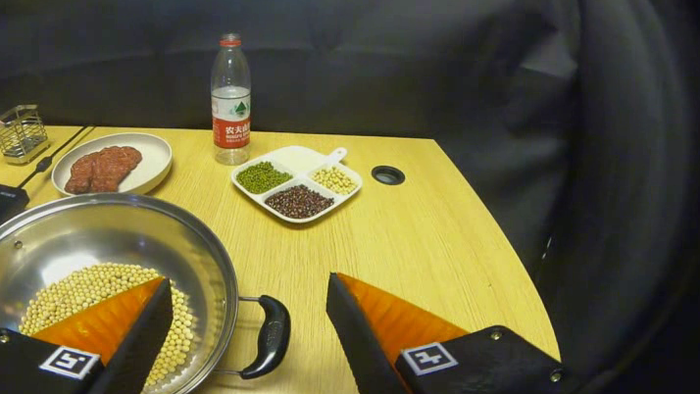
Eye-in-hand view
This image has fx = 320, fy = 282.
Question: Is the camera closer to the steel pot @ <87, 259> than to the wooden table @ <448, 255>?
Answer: Yep.

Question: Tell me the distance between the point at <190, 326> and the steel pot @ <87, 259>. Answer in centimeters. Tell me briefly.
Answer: The distance is about 14.8 cm.

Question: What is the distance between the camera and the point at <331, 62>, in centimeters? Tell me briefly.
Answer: Roughly 51.7 cm.

